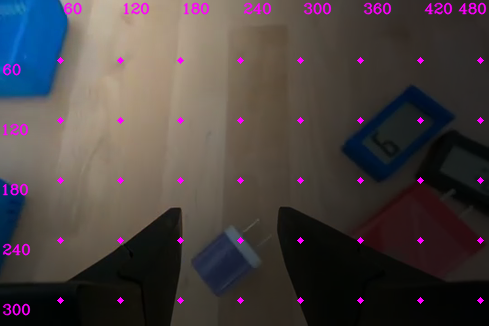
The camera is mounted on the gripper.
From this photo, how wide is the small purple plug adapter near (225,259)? About 3.4 cm, judging by the image.
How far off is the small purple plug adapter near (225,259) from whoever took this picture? Its depth is about 16.9 cm.
